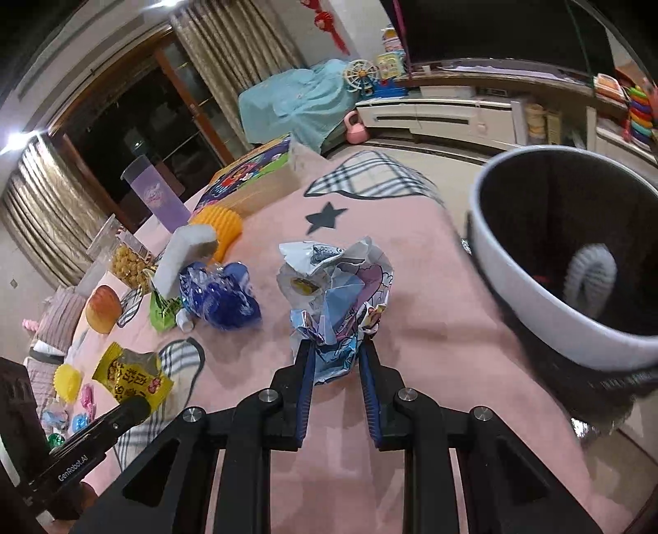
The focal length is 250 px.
Estimate the camera's range to the point at <463, 283>. Round it.
13 cm.
Please report the distance between the lens and the point at <360, 87>. Round it.
140 cm.
Please compute the straight-line distance between the point at <463, 283> and the point at <311, 261>. Round it.
9 cm.
Tell me how far into the scene the point at <303, 493> sits, measured from the camera. Round it.
10 cm.
